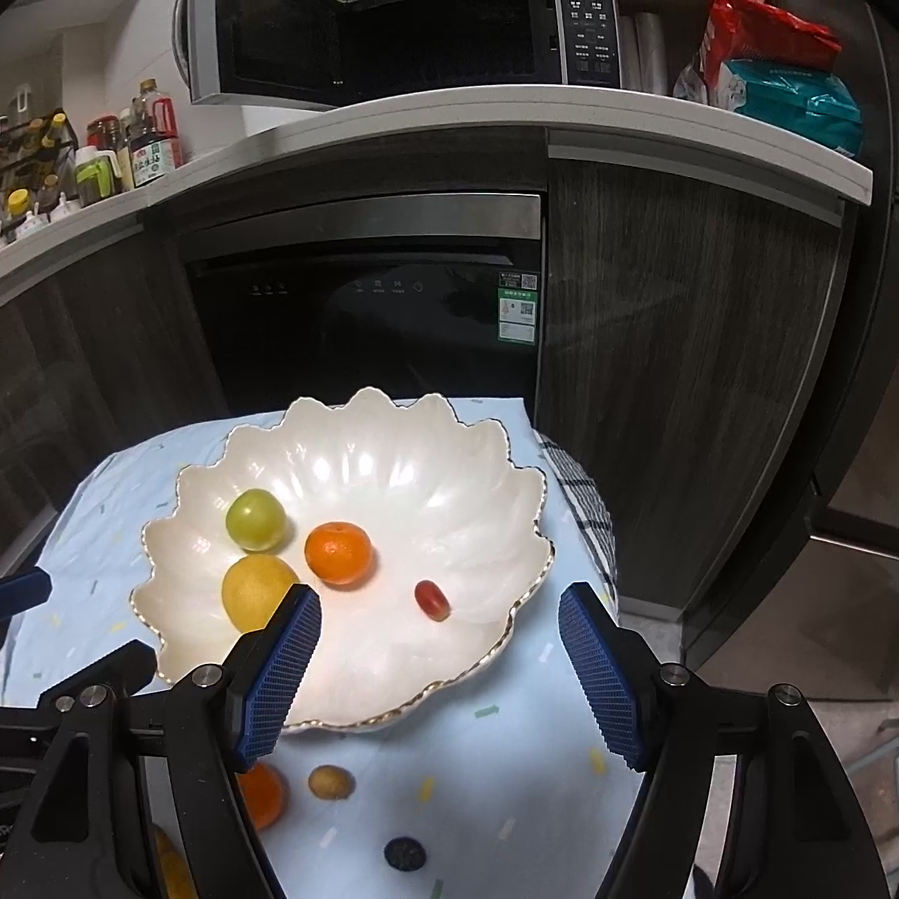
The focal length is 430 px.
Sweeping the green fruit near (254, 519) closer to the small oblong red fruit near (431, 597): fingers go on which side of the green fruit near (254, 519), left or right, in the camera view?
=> Left.
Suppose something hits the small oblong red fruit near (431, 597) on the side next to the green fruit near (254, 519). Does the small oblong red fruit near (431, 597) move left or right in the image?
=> Right.
